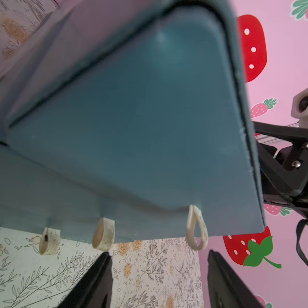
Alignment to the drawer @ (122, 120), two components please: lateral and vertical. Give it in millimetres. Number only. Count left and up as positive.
12, 75
